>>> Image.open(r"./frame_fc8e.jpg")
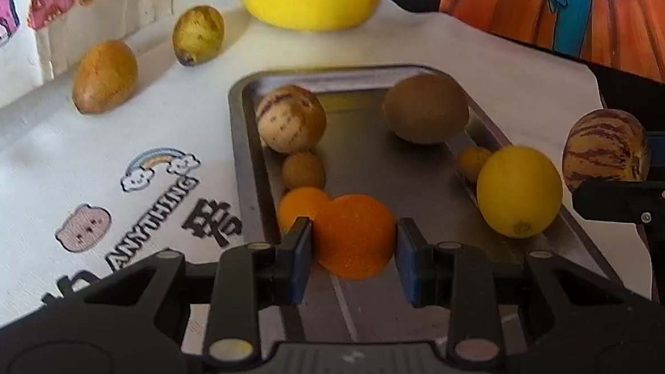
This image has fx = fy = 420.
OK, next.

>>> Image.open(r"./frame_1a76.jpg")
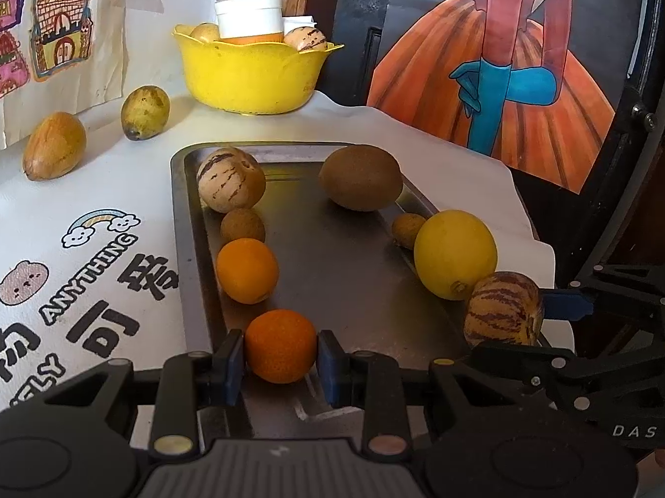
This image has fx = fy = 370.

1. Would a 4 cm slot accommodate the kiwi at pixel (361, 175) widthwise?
no
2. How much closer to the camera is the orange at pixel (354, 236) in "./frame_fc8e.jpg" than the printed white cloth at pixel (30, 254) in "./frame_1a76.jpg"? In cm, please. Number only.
6.3
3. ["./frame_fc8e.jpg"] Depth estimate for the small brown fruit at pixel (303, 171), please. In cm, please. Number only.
25.5
